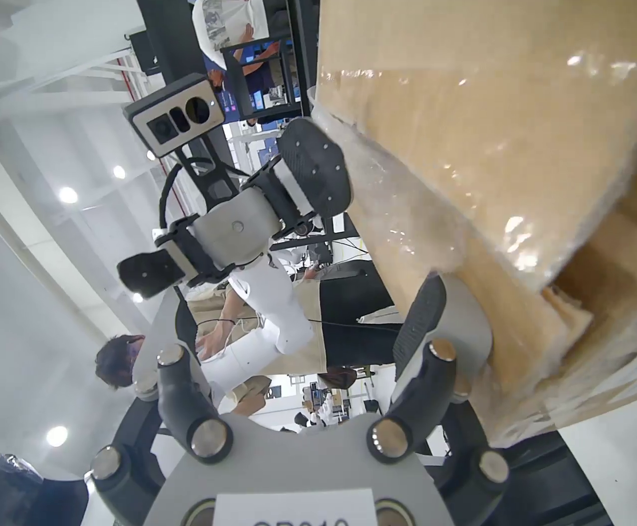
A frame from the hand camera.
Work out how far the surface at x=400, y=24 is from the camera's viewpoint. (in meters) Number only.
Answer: 0.086
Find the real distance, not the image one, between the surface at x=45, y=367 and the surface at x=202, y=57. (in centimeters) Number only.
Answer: 402.1
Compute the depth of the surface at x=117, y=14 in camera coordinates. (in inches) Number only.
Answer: 88.6
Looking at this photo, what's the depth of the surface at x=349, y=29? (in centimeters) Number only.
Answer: 13.6
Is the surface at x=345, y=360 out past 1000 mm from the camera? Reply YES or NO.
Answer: NO
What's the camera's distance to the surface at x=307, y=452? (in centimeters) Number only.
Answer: 5.7
